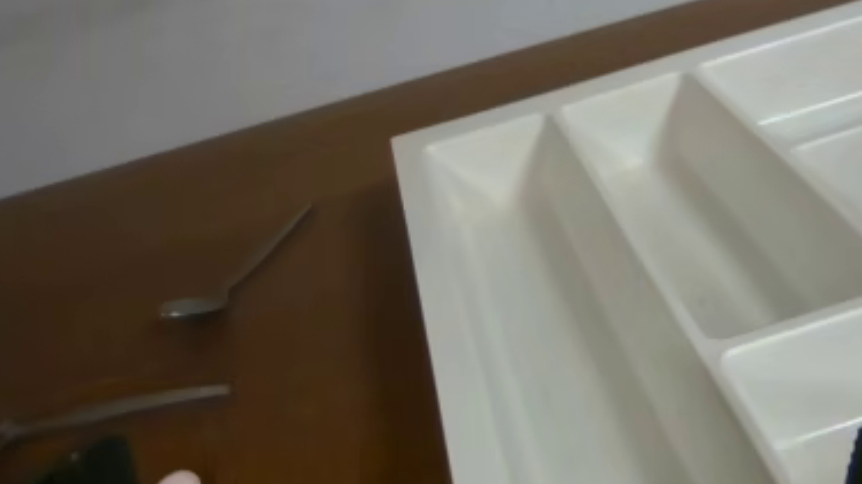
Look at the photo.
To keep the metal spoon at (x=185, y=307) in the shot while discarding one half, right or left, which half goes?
right
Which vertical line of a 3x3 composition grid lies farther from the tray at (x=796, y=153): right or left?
left
